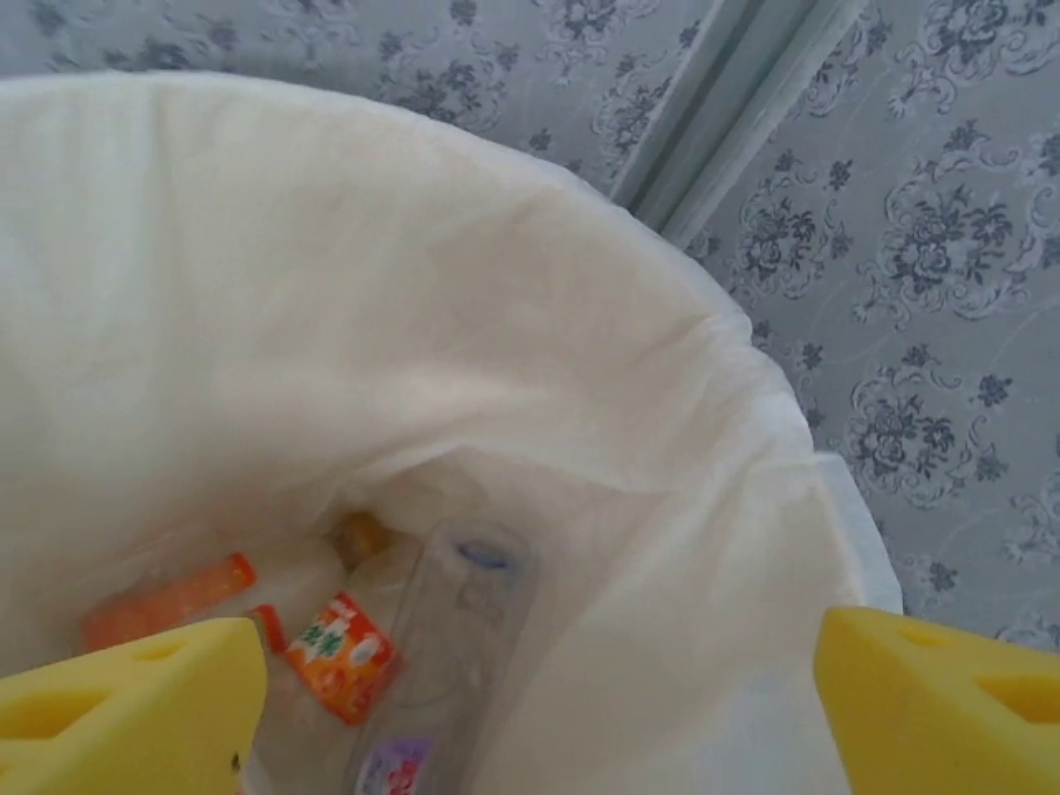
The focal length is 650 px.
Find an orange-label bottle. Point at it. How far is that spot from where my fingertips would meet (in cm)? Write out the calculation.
Where the fingertips would meet: at (539, 643), depth ~ 9.3 cm
Orange-label bottle: at (340, 655), depth ~ 32.2 cm
Forward = object depth - fingertip depth = 32.2 - 9.3 = 22.9 cm
Right of the fingertips ~ -9.7 cm
Down from the fingertips ~ 9.3 cm
Total distance = sqrt(forward**2 + right**2 + down**2) = sqrt(22.9**2 + (-9.7)**2 + 9.3**2) = 26.6 cm
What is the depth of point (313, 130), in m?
0.184
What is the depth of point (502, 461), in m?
0.266
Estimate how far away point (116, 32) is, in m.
0.225
